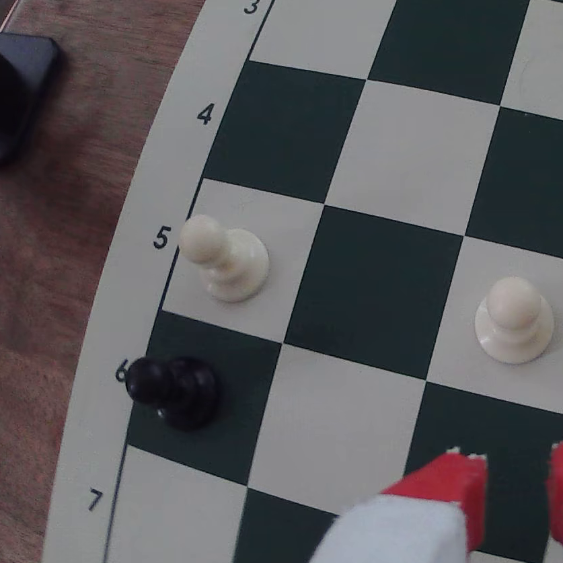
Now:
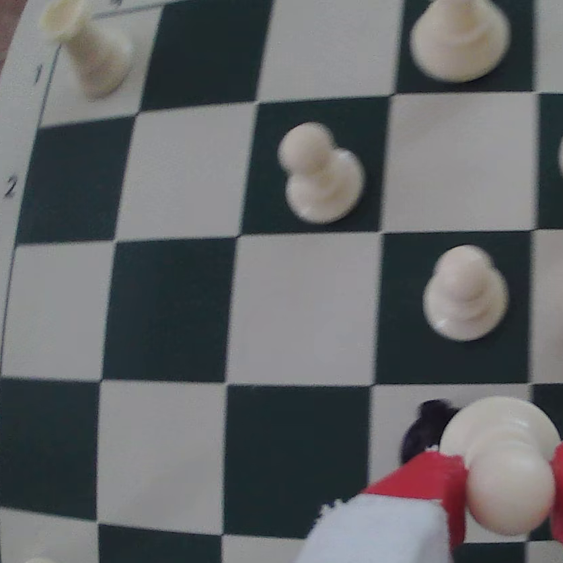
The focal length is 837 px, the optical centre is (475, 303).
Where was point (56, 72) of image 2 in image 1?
out of view
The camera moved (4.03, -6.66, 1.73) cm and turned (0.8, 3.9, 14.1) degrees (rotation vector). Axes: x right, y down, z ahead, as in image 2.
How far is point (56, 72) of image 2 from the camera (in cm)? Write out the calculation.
Match in image 1: out of view, so can't triangulate
Estimated depth ≈ 21.7 cm
